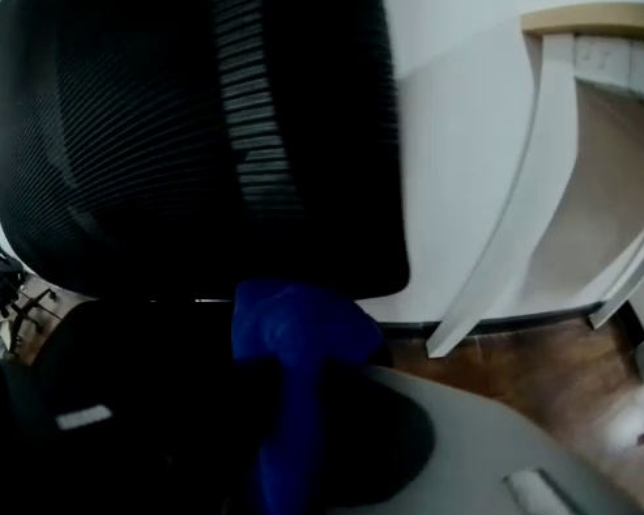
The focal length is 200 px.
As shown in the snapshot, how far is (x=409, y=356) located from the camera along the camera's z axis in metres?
0.420

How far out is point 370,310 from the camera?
0.395m

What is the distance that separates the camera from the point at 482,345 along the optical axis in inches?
16.45

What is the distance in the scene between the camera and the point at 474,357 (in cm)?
40.3

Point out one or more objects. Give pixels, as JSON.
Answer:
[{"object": "blue cloth", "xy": [291, 347]}]
